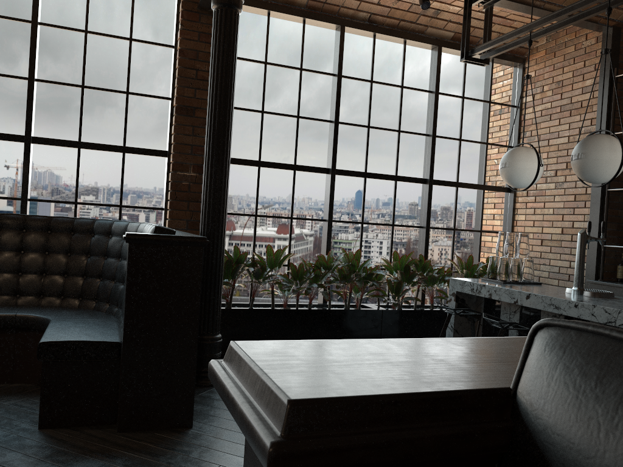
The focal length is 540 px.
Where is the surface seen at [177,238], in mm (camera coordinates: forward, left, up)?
(3167, 788, -30)

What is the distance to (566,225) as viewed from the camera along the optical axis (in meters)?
5.91

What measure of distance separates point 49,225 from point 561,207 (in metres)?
5.17

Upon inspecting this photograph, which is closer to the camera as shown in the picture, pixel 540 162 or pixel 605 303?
pixel 605 303

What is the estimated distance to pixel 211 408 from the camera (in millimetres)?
3611

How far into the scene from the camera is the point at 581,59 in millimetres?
5849

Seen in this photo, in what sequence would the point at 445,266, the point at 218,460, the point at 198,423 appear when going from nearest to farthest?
the point at 218,460, the point at 198,423, the point at 445,266

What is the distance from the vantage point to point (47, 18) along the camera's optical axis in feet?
15.9

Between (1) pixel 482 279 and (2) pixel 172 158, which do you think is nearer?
(1) pixel 482 279

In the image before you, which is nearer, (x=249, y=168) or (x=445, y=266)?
(x=249, y=168)

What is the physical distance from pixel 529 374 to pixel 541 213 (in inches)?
253

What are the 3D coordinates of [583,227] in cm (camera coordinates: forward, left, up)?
(570, -287, 7)

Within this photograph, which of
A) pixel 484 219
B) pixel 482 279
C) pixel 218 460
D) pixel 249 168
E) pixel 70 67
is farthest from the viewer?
pixel 484 219

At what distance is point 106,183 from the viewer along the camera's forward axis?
5.07 meters

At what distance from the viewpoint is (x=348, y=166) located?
5945mm

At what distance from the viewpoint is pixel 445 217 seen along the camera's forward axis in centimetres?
642

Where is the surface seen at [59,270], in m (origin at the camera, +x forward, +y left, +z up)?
(4.33, 2.02, -0.30)

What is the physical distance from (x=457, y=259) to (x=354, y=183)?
1477mm

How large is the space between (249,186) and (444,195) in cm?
237

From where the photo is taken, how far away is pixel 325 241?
584 centimetres

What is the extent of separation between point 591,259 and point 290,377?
5.96m

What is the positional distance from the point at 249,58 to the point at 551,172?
3599 mm

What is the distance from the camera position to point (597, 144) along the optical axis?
3.55 m
